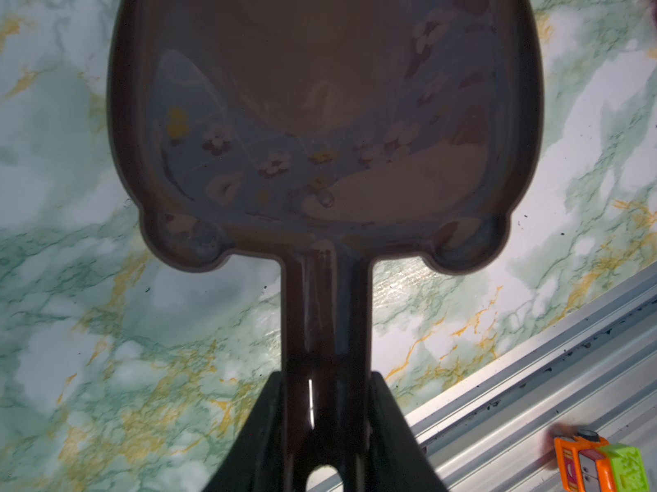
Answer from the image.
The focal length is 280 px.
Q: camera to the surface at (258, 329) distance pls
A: The surface at (258, 329) lies at roughly 6.7 in from the camera.
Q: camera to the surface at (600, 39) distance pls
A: The surface at (600, 39) lies at roughly 7.2 in from the camera.
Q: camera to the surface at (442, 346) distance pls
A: The surface at (442, 346) lies at roughly 7.6 in from the camera.
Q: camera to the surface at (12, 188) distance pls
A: The surface at (12, 188) lies at roughly 5.4 in from the camera.
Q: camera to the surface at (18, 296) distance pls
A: The surface at (18, 296) lies at roughly 5.7 in from the camera.
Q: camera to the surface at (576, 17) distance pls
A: The surface at (576, 17) lies at roughly 7.0 in from the camera.
